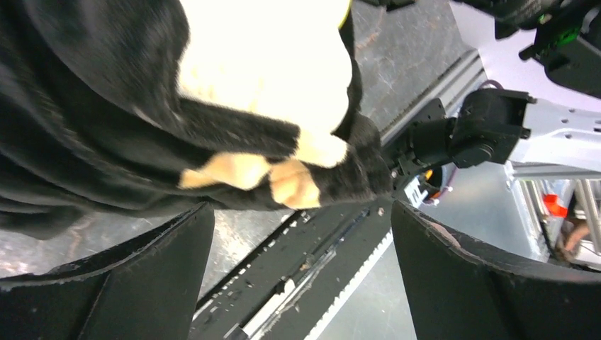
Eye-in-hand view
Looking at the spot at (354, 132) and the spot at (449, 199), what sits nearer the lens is the spot at (354, 132).
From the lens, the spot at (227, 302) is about 29.1 cm away.
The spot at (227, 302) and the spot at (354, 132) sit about 20.3 cm from each other.
